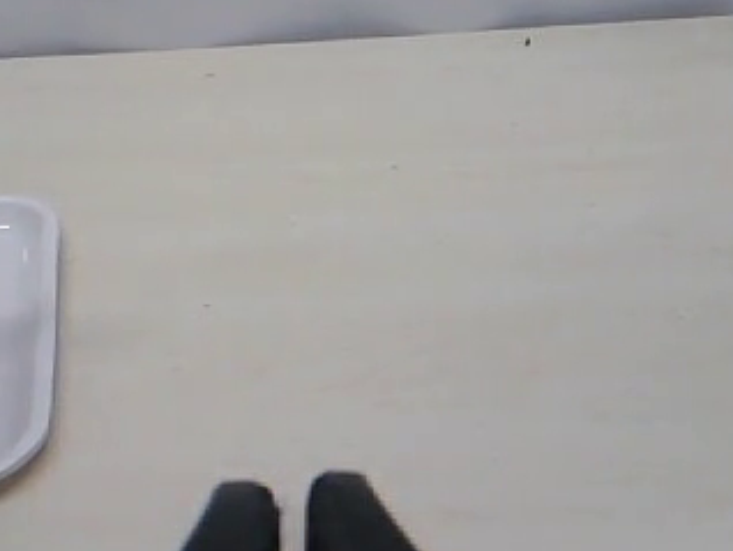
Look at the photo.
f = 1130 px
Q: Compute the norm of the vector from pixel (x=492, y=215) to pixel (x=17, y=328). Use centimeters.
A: 21.9 cm
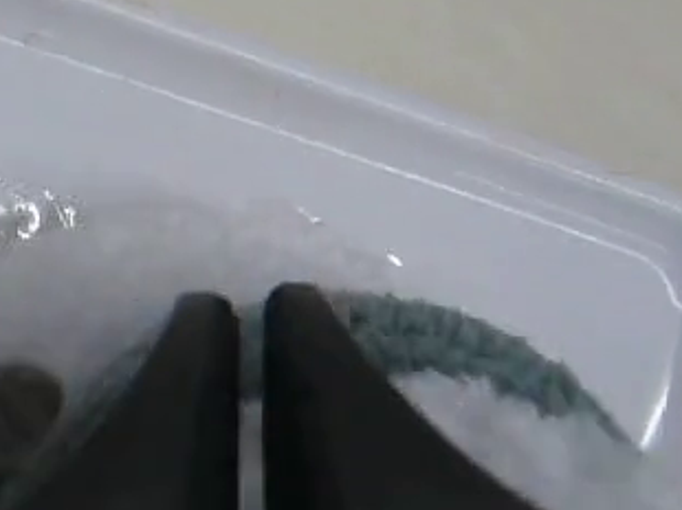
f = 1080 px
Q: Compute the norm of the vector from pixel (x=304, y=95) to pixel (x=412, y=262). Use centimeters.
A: 5.7 cm
